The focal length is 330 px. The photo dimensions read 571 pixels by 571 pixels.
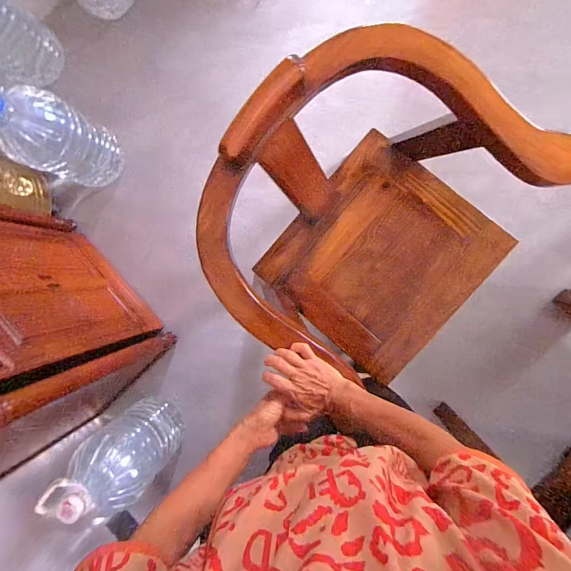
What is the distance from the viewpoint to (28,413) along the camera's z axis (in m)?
1.015

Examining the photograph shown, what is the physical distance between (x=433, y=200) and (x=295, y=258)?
1.207ft

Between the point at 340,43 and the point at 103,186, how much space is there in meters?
1.132

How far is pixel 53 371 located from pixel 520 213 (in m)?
1.585

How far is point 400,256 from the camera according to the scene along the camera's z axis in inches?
33.08

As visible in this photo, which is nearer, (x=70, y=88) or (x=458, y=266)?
(x=458, y=266)

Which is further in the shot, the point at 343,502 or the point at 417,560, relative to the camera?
the point at 343,502

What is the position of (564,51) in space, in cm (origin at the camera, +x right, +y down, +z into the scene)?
(103.2, -86.8, 121.1)

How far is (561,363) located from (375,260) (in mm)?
815

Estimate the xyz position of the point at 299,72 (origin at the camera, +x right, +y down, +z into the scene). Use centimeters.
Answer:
(1.8, -29.1, 44.1)

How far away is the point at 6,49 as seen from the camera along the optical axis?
1.116 meters

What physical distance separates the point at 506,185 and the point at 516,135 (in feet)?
2.901

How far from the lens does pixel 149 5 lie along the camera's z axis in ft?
4.207

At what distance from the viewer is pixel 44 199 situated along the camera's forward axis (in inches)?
50.82

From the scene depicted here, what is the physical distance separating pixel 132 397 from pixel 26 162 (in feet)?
2.859

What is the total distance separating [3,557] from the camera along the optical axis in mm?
826

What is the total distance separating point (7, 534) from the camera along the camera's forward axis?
0.841 metres

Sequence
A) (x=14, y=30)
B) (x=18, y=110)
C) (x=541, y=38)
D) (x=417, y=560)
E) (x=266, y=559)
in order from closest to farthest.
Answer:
(x=417, y=560) → (x=266, y=559) → (x=18, y=110) → (x=14, y=30) → (x=541, y=38)

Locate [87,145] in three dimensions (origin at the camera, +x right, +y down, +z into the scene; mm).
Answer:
(-669, -474, 1092)

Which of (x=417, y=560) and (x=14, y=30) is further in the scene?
(x=14, y=30)

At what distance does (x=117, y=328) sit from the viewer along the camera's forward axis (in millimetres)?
1065

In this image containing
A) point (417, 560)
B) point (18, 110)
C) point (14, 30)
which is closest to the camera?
point (417, 560)

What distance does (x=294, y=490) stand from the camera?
346mm
